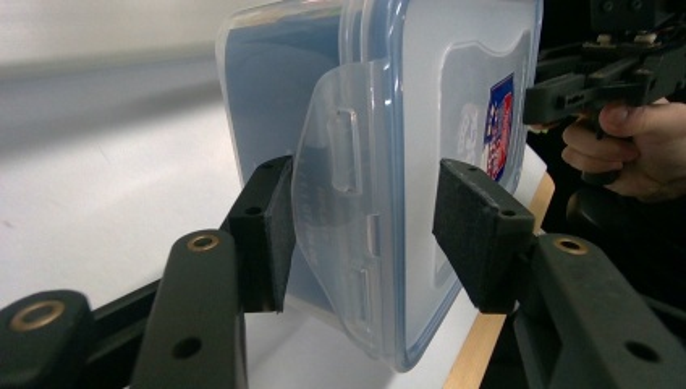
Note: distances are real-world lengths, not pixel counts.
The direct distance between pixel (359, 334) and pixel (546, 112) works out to 166 millimeters.
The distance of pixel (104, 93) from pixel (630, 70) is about 312 millimeters.
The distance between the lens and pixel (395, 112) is 95 millimeters.
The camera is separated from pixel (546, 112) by 205 millimeters.
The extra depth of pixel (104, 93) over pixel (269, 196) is 111 millimeters.
